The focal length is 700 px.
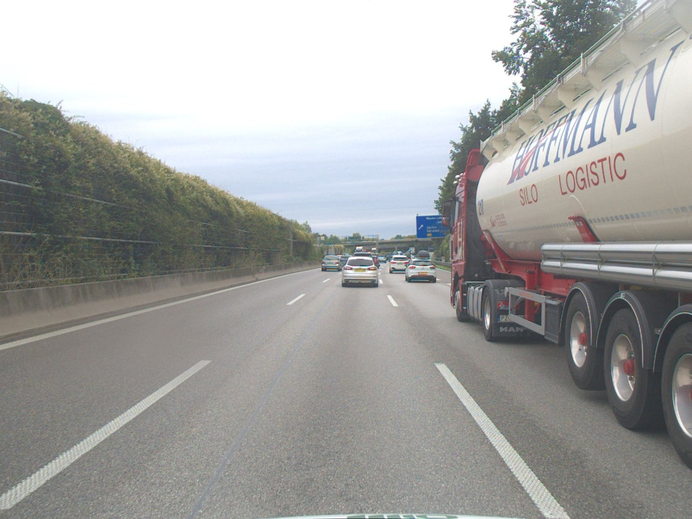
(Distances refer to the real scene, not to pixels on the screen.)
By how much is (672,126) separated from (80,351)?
910cm

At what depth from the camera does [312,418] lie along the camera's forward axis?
666cm

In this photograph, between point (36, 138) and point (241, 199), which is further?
point (241, 199)

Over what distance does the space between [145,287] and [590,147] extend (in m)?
16.6

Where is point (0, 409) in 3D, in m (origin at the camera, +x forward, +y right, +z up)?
(6.88, -3.36, -1.39)

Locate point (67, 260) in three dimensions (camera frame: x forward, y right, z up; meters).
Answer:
(17.48, -6.89, -0.01)

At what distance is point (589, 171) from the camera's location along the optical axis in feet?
24.4

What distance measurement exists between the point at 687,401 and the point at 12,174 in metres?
14.0

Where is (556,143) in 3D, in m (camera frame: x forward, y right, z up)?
(8.69, 2.64, 1.38)

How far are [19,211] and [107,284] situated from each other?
135 inches

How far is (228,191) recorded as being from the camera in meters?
39.5

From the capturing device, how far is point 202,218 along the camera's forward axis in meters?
31.5

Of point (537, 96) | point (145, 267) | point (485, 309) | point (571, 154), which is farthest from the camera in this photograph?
point (145, 267)

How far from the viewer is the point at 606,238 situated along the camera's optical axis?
777cm

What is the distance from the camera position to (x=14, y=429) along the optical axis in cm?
623

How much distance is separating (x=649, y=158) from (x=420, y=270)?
34398mm

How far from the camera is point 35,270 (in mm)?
15742

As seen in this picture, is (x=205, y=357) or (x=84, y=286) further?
(x=84, y=286)

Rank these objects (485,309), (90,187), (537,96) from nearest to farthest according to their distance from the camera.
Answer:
1. (537,96)
2. (485,309)
3. (90,187)

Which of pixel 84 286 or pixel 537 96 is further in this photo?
pixel 84 286

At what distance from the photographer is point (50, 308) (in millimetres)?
14858

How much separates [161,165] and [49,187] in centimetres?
1067

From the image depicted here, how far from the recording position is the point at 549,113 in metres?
9.99
